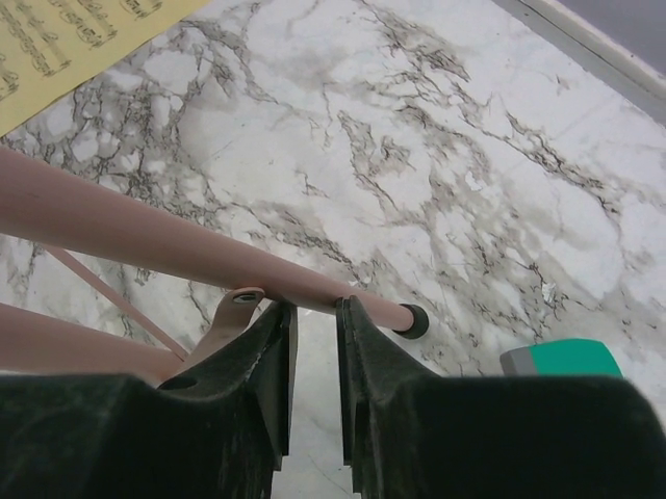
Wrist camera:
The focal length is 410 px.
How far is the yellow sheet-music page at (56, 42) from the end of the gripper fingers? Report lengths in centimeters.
Roughly 40.8 cm.
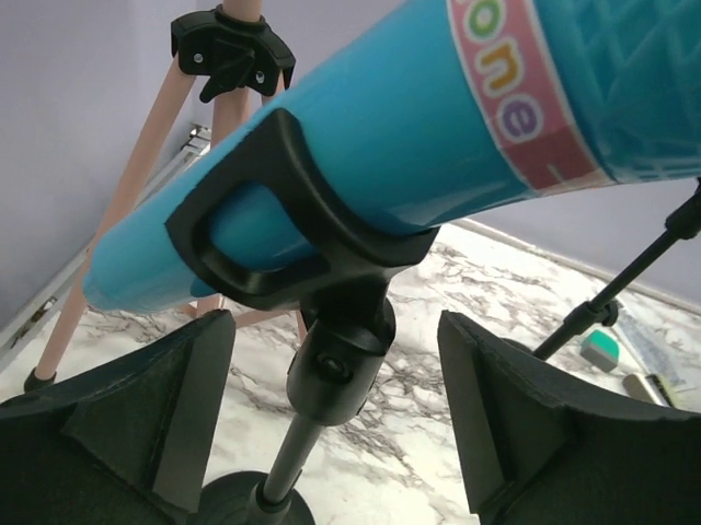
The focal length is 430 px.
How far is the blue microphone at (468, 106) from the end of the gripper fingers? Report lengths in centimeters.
Roughly 10.5 cm.
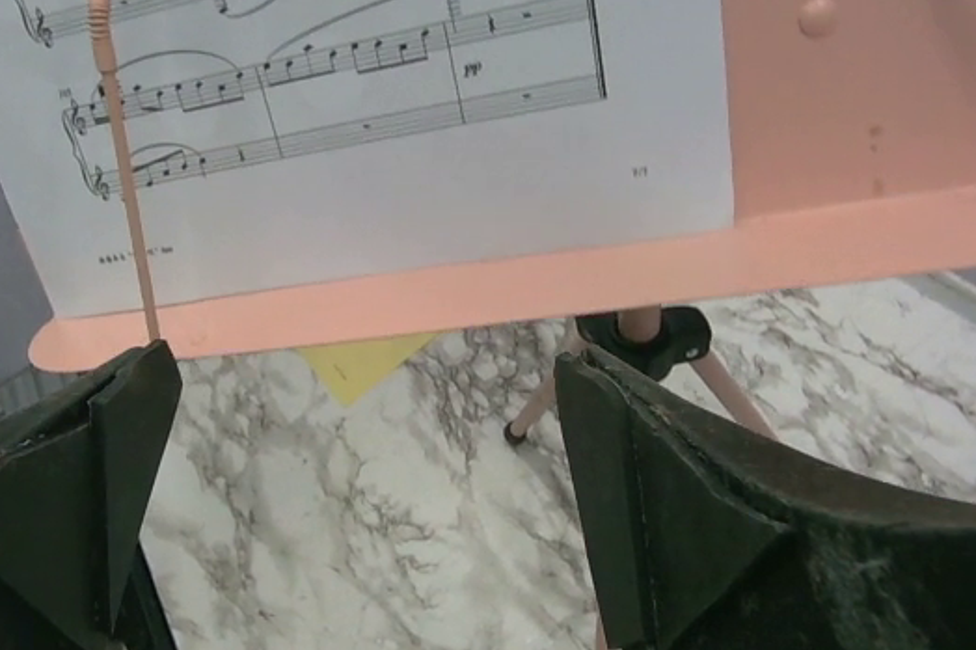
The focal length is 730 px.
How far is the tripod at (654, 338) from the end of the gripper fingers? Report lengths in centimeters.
Roughly 22.2 cm.
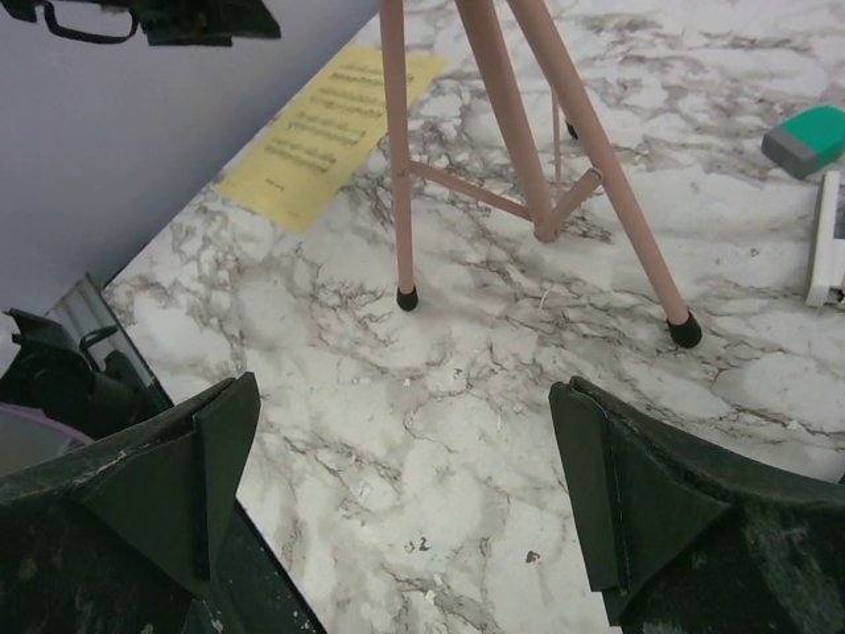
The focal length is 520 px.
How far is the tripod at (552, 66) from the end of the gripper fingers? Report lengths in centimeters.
Roughly 19.1 cm.
